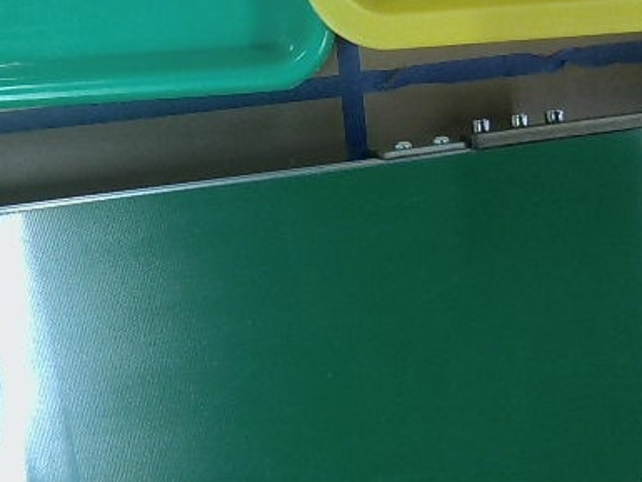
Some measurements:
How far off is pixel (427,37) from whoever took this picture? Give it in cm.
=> 33 cm from the camera.
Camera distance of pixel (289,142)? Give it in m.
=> Pixel (289,142) sits about 0.36 m away.
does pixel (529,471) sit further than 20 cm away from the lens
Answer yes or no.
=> Yes.
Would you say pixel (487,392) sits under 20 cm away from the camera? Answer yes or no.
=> No.
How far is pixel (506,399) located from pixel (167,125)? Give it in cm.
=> Somewhere around 19 cm.
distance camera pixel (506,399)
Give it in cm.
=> Its depth is about 31 cm.
